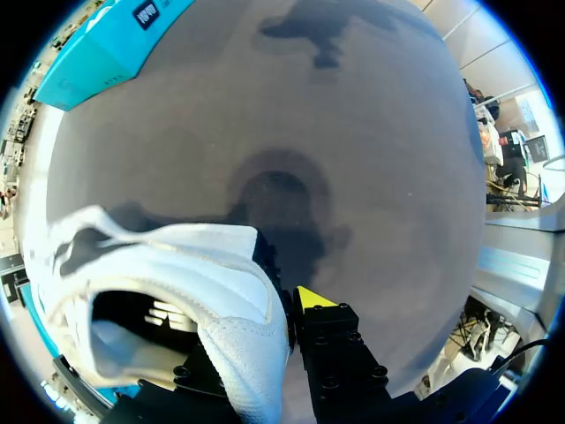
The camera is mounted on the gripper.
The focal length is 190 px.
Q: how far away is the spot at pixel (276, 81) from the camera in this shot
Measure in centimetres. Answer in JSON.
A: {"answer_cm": 17.0}
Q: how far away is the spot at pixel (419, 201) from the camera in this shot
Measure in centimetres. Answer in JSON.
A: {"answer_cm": 18.5}
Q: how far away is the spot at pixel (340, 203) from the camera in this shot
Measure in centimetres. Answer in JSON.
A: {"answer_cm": 18.0}
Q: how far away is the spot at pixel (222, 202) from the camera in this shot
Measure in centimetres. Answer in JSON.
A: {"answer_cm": 17.5}
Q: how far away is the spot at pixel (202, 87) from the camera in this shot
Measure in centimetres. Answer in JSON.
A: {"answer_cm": 16.6}
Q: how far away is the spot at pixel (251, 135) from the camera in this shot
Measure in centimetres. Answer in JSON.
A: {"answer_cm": 17.3}
